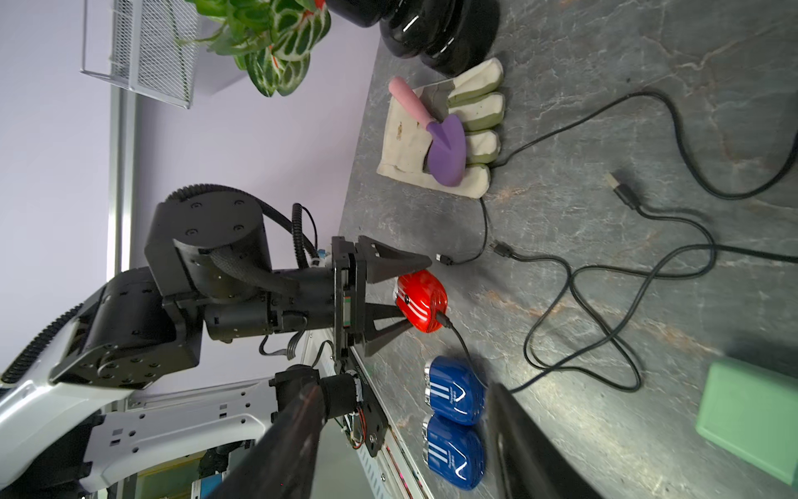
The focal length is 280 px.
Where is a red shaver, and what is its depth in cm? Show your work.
Position in the image: (424, 302)
Opposite edges: (404, 275), (442, 326)
Span in the image = √((442 - 404)² + (326 - 275)²) = 64 px
Physical span ≈ 5.8 cm
Distance = focal length · physical span / span in the image = 280 · 5.8 / 64 = 25.4 cm
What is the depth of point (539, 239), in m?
0.256
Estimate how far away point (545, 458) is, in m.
0.063
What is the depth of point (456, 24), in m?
0.298
